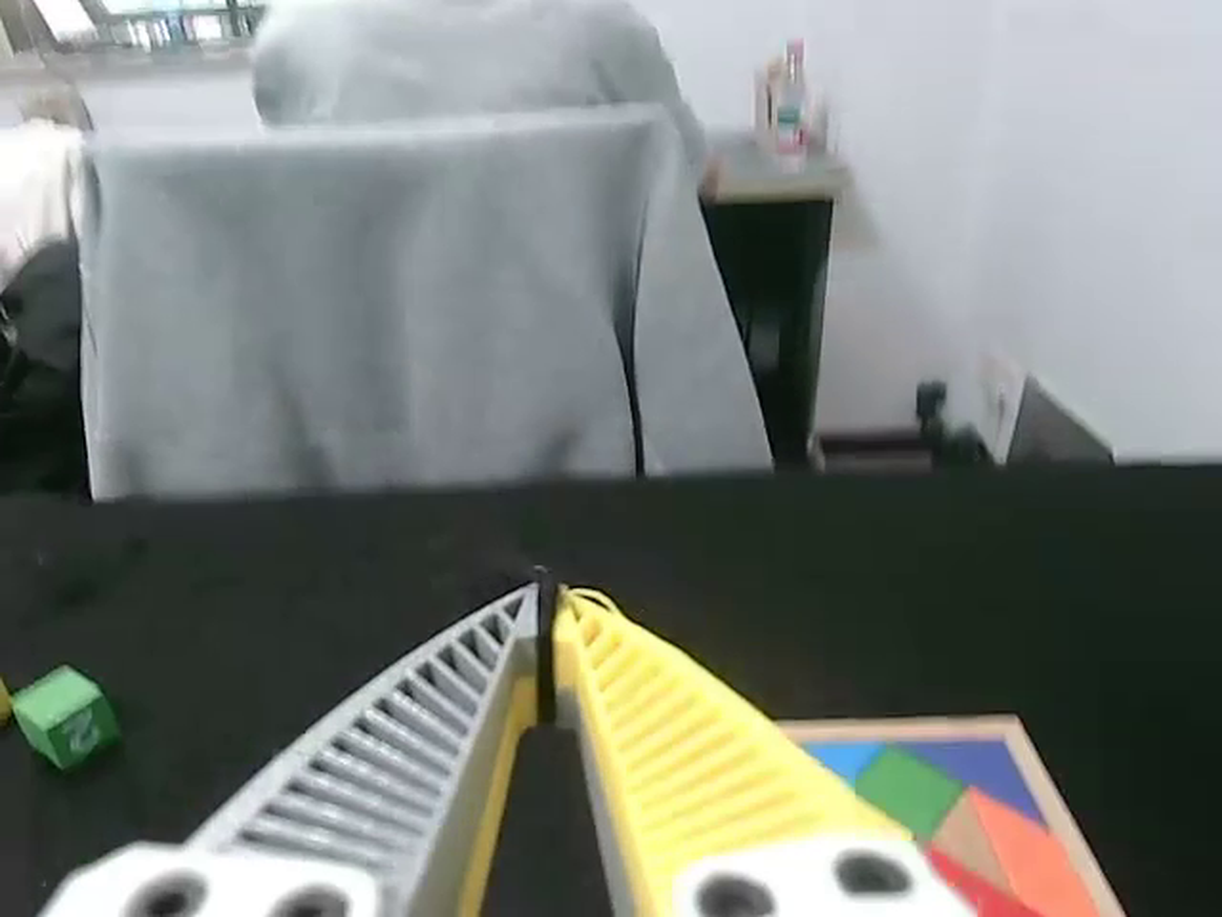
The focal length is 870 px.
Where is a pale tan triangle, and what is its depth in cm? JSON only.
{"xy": [961, 839], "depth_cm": 34.7}
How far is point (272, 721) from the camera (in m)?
0.443
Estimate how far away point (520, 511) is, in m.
0.595
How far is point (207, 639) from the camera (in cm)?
50.7
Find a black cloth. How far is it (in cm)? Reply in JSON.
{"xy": [1051, 597], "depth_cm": 47.4}
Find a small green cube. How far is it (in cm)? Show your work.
Position in the image: (65, 717)
Endpoints: (41, 678), (89, 756)
Span in the image = sqrt((89 - 41)^2 + (756 - 678)^2) = 92 px
Physical span ≈ 4.9 cm
Depth = focal length * physical span / span in the image = 870 * 4.9 / 92 = 46.3 cm
